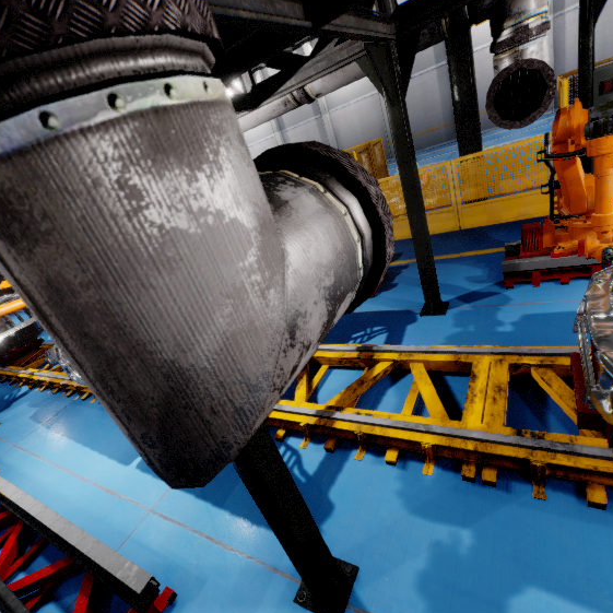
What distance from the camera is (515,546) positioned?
2.30 metres

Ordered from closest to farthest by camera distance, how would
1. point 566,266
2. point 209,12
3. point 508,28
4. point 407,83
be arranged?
point 209,12 → point 508,28 → point 407,83 → point 566,266

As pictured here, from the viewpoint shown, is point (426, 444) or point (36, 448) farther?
point (36, 448)

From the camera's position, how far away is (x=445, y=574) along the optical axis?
90.0 inches

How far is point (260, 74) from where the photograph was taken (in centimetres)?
2446

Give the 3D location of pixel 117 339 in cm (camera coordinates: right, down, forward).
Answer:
(-29, 5, 53)

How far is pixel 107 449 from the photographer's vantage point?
4.82 m

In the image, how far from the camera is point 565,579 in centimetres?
207

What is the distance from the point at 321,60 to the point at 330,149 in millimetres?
4181

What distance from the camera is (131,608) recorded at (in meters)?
2.52

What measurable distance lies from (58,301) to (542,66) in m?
4.43

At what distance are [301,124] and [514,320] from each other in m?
24.5

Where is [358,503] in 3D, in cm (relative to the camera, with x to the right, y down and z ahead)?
(45, 169, 293)

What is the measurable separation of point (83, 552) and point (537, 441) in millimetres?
3841

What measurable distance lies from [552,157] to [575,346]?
6.30 feet

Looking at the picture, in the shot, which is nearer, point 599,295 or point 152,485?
point 599,295

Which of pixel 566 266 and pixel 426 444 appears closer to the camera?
pixel 426 444

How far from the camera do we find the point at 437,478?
2909 mm

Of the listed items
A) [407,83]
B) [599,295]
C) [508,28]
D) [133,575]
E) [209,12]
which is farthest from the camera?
[407,83]

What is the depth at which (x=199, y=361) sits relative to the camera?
569 millimetres

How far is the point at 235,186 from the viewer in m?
0.58

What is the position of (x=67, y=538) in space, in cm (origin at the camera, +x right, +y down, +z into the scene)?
(-220, 214, 311)

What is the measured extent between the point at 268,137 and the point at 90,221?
2916 cm
